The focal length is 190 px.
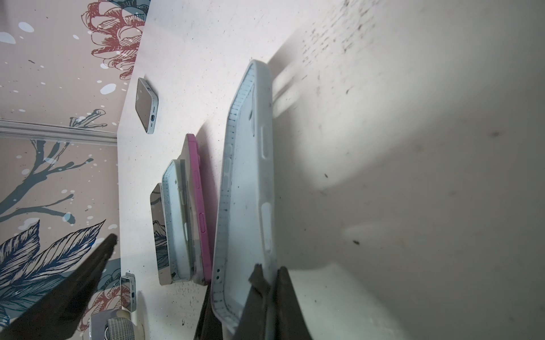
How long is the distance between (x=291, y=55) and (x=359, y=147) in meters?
0.076

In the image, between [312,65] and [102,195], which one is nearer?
[312,65]

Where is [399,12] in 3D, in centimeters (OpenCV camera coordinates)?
(5.8, -6.6, 8.7)

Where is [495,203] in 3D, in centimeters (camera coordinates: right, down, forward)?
(7.7, 1.2, 6.6)

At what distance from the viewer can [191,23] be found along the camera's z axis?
26.0 cm

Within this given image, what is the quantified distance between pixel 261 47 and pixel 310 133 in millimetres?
85

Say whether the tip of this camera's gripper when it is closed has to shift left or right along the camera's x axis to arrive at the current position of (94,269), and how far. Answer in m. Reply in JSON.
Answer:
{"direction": "left", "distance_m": 0.138}

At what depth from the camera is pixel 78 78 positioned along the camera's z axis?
22.38 inches

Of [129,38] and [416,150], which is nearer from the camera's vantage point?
[416,150]

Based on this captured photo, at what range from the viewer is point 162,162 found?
1.107 ft

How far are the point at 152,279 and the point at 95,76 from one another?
583 mm

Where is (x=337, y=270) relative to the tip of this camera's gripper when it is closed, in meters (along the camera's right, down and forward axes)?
(0.038, 0.004, 0.013)

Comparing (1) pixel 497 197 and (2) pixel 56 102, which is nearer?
(1) pixel 497 197

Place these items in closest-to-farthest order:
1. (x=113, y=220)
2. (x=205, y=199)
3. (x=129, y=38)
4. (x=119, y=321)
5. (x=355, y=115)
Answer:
1. (x=355, y=115)
2. (x=205, y=199)
3. (x=119, y=321)
4. (x=129, y=38)
5. (x=113, y=220)

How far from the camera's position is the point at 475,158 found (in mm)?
70

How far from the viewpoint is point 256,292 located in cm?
7.5

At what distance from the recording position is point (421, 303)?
0.081m

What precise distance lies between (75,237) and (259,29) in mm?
902

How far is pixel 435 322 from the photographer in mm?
78

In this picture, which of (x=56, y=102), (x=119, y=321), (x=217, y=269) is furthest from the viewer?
(x=56, y=102)

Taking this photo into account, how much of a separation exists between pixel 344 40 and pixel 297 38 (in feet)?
0.118

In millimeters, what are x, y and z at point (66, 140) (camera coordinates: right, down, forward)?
(-780, -94, 727)

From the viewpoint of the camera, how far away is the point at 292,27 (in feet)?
0.430

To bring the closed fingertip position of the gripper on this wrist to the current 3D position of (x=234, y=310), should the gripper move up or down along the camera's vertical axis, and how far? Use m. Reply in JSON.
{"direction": "down", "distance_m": 0.036}

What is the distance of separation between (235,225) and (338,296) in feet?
0.253

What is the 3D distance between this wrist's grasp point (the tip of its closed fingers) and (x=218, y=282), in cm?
6.5

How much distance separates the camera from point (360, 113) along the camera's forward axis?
98mm
